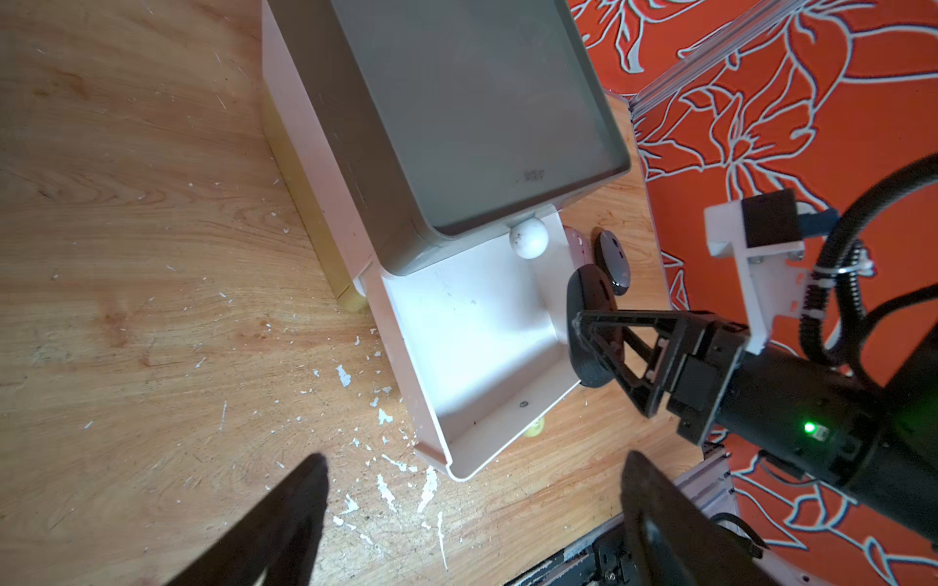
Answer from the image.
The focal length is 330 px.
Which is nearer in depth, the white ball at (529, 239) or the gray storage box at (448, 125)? gray storage box
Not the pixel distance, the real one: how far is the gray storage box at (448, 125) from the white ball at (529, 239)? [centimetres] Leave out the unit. 9.1
